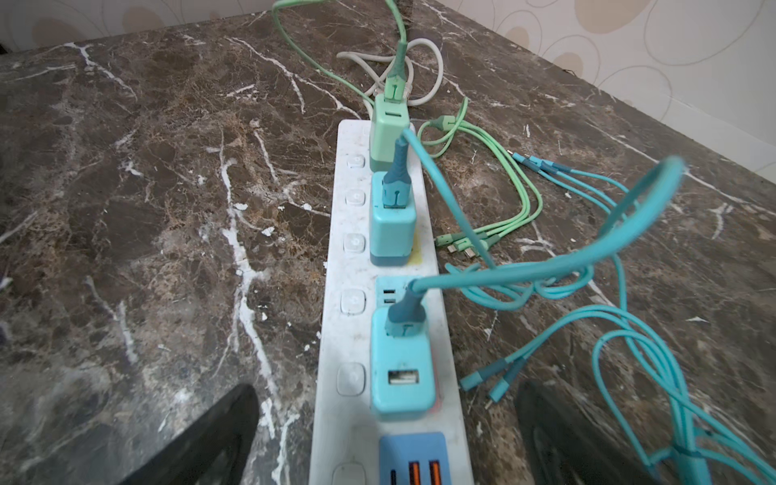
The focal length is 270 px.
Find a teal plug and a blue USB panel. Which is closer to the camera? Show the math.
Teal plug: at (392, 226), depth ≈ 16.3 cm
Blue USB panel: at (413, 458), depth ≈ 13.1 cm
Comparison: 13.1 < 16.3
Closer to the camera: blue USB panel
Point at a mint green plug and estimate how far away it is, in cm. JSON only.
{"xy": [388, 129], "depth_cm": 19.9}
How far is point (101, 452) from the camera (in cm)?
14.9
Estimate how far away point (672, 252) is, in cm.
25.2
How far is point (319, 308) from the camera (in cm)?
19.9
